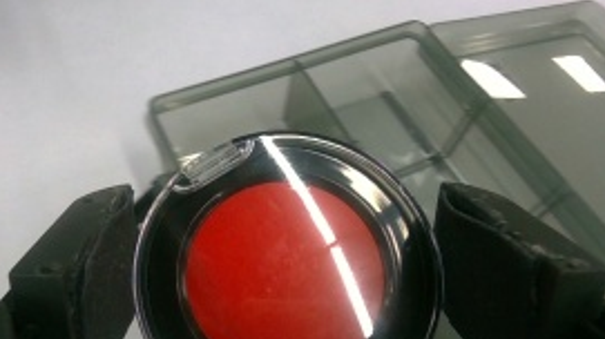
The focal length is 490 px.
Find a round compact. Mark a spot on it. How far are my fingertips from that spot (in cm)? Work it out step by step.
Where the fingertips would meet: pixel (287, 257), depth ≈ 11.2 cm
Round compact: pixel (284, 282), depth ≈ 8.4 cm
Forward = object depth - fingertip depth = 8.4 - 11.2 = -2.8 cm
Right of the fingertips ≈ -0.3 cm
Down from the fingertips ≈ 0.3 cm
Straight-line distance = sqrt(forward^2 + right^2 + down^2) = sqrt((-2.8)^2 + (-0.3)^2 + 0.3^2) = 2.8 cm
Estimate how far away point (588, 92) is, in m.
0.258
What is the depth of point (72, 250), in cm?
7.5
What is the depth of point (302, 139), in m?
0.090
